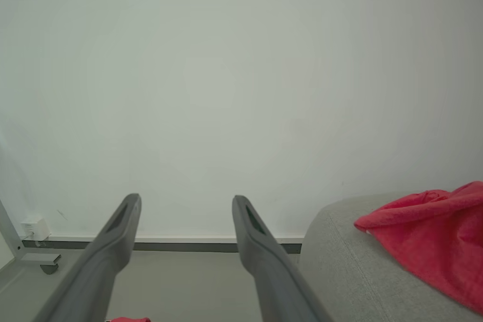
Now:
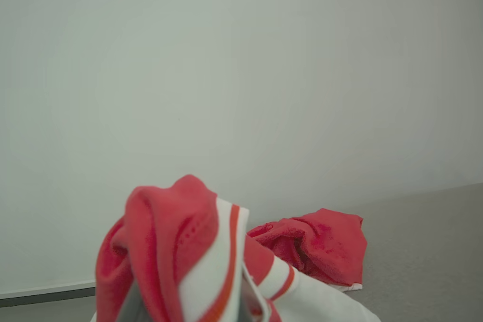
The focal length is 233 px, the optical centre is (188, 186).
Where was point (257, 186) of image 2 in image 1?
[382, 150]
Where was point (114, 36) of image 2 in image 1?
out of view
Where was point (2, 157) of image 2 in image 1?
[102, 107]
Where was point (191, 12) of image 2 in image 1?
out of view
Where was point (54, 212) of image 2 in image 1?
[146, 165]
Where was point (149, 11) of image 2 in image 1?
out of view
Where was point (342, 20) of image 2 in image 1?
out of view
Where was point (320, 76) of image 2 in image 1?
out of view
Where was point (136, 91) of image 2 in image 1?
[244, 27]
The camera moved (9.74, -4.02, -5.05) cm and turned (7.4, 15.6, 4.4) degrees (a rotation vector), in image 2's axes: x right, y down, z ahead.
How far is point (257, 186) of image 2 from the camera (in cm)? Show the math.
In image 1: (382, 150)
Lens distortion: too large to triangulate
Estimated depth ≈ 76.7 cm
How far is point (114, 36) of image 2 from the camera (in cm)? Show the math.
In image 1: out of view, so can't triangulate
Estimated depth ≈ 61.2 cm
